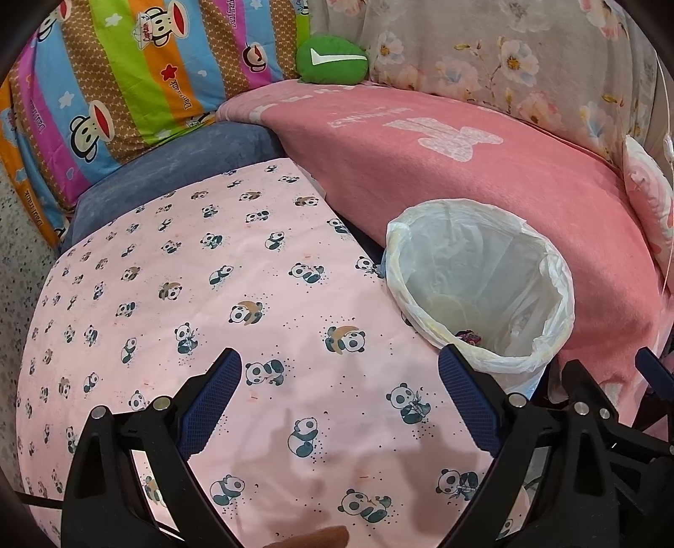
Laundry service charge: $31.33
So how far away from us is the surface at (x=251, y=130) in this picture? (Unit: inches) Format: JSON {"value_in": 28.2}
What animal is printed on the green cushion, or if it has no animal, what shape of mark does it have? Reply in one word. Checkmark
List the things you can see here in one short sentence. There is a pink panda-print cloth, a bin with a white plastic liner, a pink blanket, a blue-grey cushioned surface, a green cushion, patterned fabrics and black gripper parts.
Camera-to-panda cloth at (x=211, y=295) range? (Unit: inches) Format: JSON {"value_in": 10.4}
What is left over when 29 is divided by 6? Dividing 29 by 6 leaves a remainder of 5.
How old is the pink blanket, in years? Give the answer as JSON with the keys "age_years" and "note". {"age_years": null, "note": "The blanket's age can't be told from the photo."}
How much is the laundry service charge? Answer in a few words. It is $31.33.
